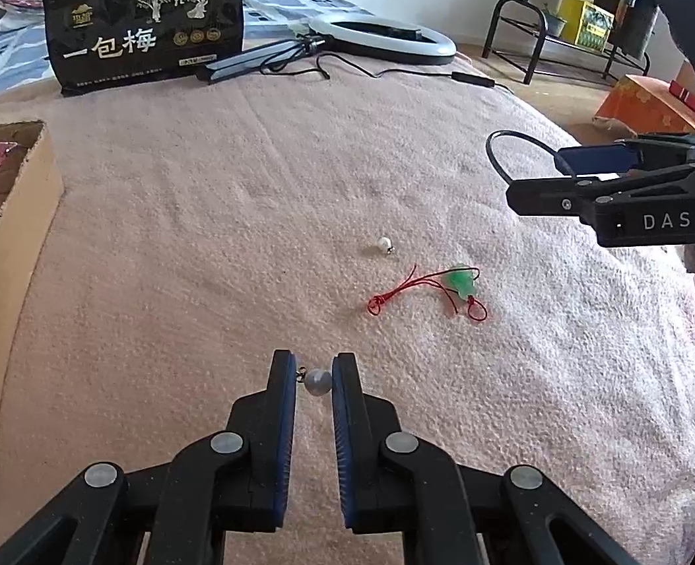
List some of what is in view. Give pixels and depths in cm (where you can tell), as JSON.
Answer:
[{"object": "small pearl earring", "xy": [317, 383]}, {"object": "cardboard box", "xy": [19, 267], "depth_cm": 18.4}, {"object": "black snack bag", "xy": [142, 21], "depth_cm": 35.0}, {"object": "red cord", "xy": [476, 311]}]

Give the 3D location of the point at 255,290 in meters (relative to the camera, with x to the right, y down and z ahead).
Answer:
(-0.053, 0.005, 0.232)

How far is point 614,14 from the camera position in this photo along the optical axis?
5.431ft

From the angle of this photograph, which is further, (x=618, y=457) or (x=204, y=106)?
(x=204, y=106)

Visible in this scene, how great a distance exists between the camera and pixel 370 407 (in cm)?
9.1

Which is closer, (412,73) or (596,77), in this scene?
(412,73)

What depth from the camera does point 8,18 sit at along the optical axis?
601 mm

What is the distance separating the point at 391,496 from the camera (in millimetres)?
67

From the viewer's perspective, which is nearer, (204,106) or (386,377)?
(386,377)

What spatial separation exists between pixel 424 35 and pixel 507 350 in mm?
649

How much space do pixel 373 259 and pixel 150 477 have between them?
0.697 ft

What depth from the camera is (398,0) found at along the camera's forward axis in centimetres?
162.1

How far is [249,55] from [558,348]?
44.7 centimetres

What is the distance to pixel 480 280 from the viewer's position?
26.9cm

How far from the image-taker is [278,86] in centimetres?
42.6

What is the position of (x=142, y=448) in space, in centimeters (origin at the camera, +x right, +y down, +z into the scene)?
(-9.4, 8.0, 16.2)

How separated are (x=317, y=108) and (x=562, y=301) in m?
0.30

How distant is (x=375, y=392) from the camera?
20.4 centimetres
